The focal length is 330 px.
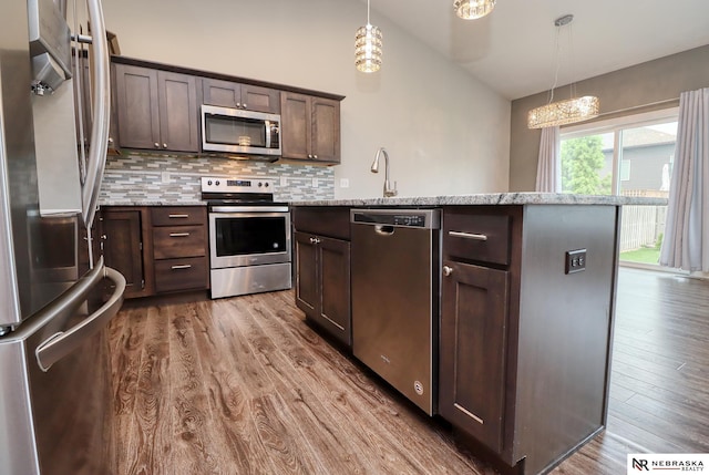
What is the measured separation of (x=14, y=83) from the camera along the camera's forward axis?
16.7 inches

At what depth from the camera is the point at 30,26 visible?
0.47 meters

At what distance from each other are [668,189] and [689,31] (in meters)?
1.78

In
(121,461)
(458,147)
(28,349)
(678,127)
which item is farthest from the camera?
(458,147)

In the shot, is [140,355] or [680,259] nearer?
[140,355]

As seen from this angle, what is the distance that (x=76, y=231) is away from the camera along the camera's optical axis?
0.64 metres

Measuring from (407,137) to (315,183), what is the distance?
5.19 feet

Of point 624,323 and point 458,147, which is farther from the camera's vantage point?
point 458,147

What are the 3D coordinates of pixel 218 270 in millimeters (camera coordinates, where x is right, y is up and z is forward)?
(-1248, -306, 3061)

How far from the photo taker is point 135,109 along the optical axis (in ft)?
9.16

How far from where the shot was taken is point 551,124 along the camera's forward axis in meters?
3.55

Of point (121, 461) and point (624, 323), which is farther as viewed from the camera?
point (624, 323)

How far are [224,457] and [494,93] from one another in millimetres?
6167

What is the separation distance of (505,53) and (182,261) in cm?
482

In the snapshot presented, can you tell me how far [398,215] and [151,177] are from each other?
2866 millimetres

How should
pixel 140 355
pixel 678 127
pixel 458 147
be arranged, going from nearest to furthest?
pixel 140 355 < pixel 678 127 < pixel 458 147

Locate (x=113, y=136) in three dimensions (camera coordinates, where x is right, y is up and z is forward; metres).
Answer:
(-1.96, 0.82, 2.71)

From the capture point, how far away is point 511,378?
38.1 inches

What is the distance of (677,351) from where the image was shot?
196cm

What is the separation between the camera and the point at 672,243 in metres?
4.05

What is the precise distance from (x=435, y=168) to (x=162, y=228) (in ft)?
12.2

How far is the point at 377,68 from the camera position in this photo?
241cm

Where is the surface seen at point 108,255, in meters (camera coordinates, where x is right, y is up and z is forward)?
(-1.99, -0.14, 2.68)
